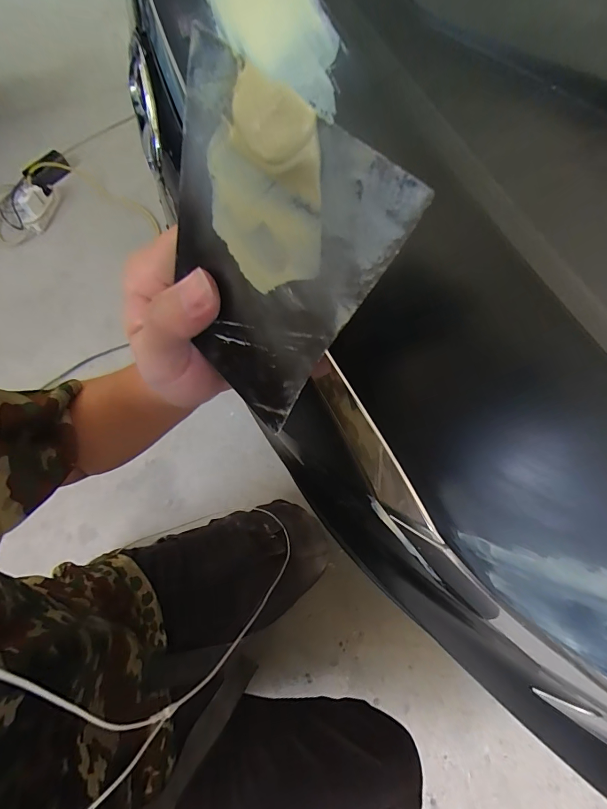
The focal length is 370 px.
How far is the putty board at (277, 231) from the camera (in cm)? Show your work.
Edge pixels: (368, 144), (217, 372)
Physical size ≈ 10.1 cm
Size in the image = √((368 − 217)² + (372 − 144)²) = 273 px
Depth = focal length × physical size / size in the image = 370 × 10.1 / 273 = 13.7 cm
